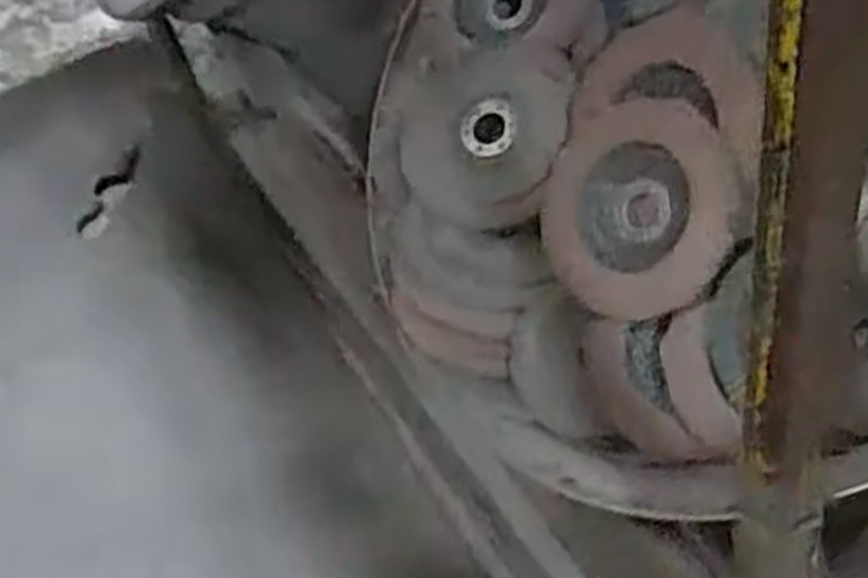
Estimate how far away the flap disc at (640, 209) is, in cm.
50.1
